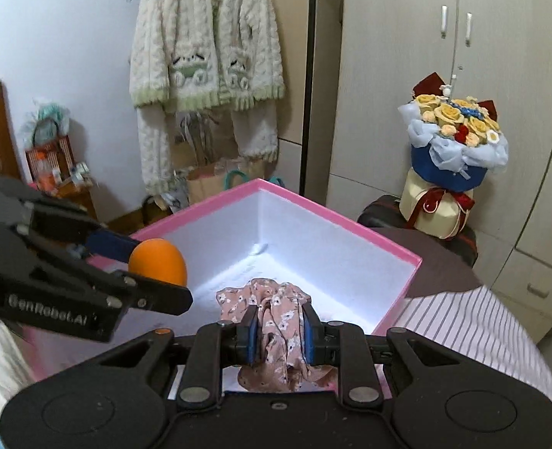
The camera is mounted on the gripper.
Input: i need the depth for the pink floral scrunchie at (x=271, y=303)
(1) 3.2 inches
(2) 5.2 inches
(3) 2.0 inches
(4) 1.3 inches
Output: 2
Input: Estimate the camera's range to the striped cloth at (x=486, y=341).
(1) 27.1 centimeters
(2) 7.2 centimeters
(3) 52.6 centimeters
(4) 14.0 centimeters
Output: 1
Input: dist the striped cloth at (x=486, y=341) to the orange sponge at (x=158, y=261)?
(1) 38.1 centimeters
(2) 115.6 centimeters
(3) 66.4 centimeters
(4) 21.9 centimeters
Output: 1
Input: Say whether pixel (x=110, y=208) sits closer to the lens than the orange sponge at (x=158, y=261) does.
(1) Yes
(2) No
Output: 2
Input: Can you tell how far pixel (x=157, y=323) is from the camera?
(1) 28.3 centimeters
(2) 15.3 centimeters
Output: 1
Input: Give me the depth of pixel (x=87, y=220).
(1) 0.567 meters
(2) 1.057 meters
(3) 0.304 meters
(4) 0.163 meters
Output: 4
